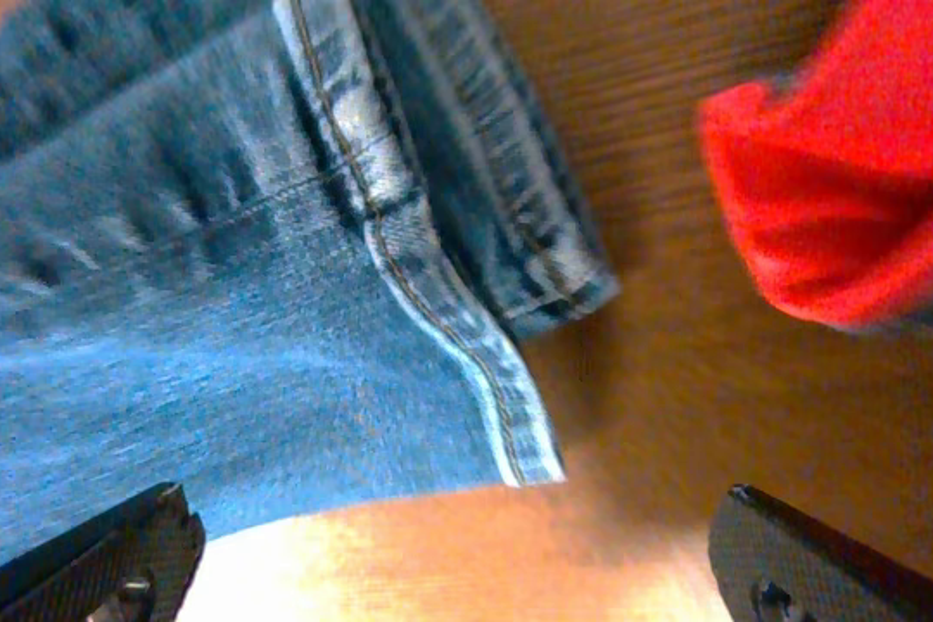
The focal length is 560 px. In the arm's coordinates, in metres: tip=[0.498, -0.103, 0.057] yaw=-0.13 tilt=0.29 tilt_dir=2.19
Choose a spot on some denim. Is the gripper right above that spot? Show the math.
Denim: pixel (253, 234)
Where the gripper would land: (493, 404)
Offset right in the image ≈ -0.054 m
Offset up in the image ≈ 0.043 m
Image right, in the arm's axes = (cos(yaw), sin(yaw)) = (cos(-0.13), sin(-0.13)) = (0.992, -0.130)
Image up, in the arm's axes = (-sin(yaw), cos(yaw)) = (0.130, 0.992)
Move = offset right · image right + offset up · image up = -0.054 · (0.992, -0.130) + 0.043 · (0.130, 0.992) = (-0.048, 0.050) m
New position = tip + move = (0.498, -0.103) + (-0.048, 0.050) = (0.450, -0.053) m
Length of the move = √((-0.048)² + 0.050²) = 0.069 m
Lined up (within 0.02 m)? 0.069 ≥ 0.02, so no
